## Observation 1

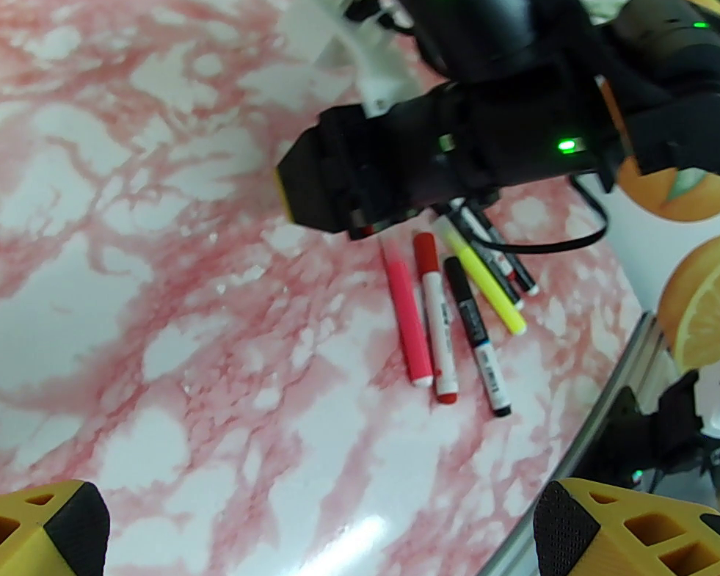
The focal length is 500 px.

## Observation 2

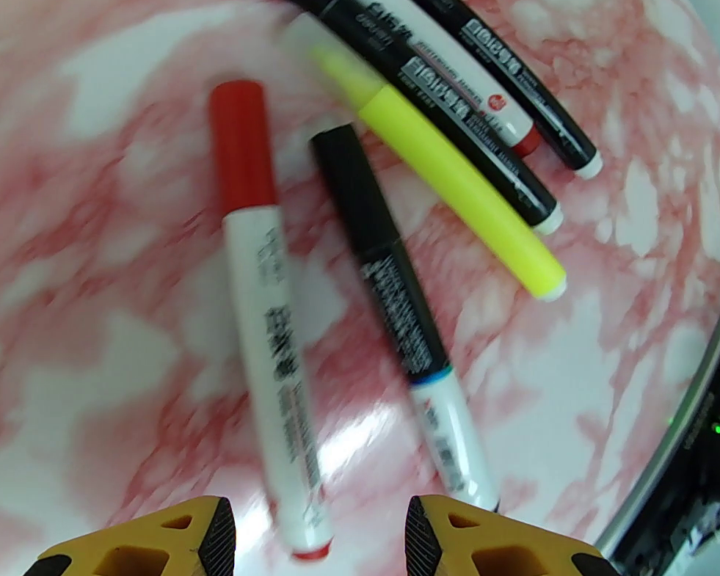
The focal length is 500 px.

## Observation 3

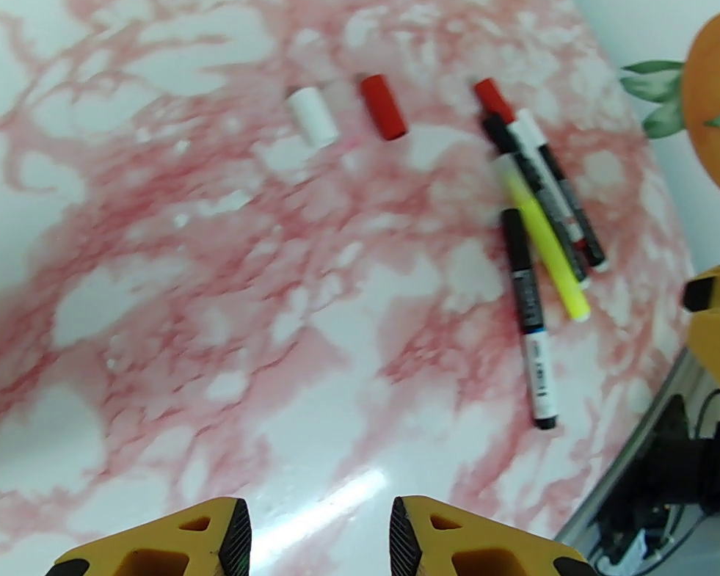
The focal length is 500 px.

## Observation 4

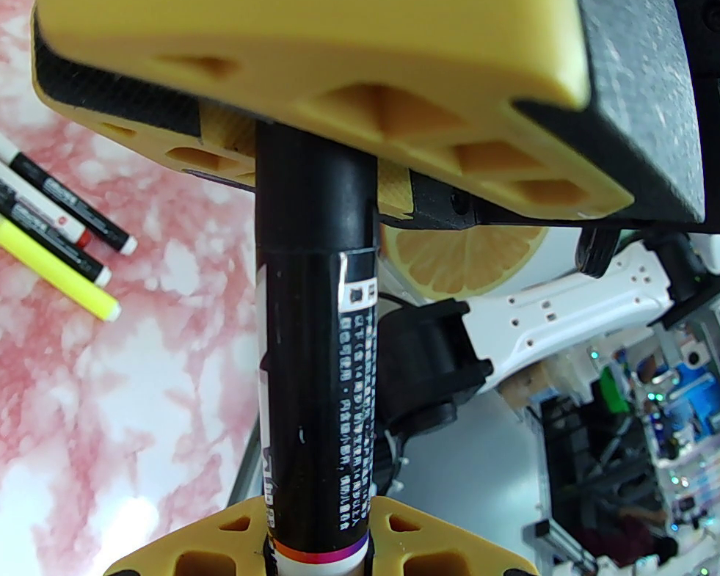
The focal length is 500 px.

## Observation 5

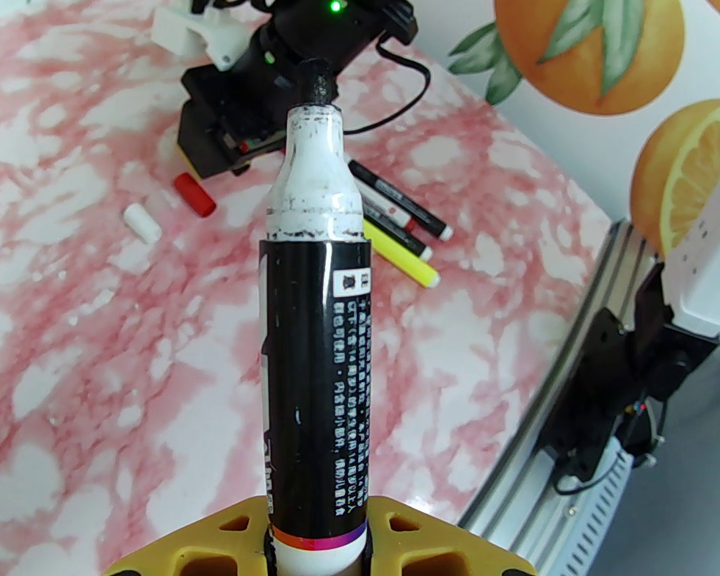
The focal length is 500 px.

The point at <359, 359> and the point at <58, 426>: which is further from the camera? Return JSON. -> {"value": "point at <58, 426>"}
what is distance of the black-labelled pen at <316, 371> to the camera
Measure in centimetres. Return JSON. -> {"value_cm": 6.3}
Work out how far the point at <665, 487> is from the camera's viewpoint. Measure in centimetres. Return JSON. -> {"value_cm": 41.2}
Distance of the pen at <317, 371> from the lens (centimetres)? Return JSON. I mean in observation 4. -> {"value_cm": 5.7}
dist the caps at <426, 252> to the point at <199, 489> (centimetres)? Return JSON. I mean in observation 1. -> {"value_cm": 25.9}
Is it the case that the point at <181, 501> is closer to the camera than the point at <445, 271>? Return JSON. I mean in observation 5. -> {"value": true}
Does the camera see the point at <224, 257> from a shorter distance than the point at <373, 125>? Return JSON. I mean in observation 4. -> {"value": false}
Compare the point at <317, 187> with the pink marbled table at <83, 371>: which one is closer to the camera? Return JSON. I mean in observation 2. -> {"value": "pink marbled table at <83, 371>"}
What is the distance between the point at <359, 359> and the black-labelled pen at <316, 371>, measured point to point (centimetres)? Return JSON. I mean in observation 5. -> {"value_cm": 0.6}
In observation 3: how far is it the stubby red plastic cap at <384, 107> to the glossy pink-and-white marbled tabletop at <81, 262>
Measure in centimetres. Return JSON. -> {"value_cm": 18.2}
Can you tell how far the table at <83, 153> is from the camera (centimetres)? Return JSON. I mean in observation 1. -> {"value_cm": 28.6}
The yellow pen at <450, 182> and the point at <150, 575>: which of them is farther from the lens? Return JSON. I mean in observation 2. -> {"value": "yellow pen at <450, 182>"}
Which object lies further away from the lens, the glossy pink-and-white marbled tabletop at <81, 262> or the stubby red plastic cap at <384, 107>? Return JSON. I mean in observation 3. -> {"value": "stubby red plastic cap"}
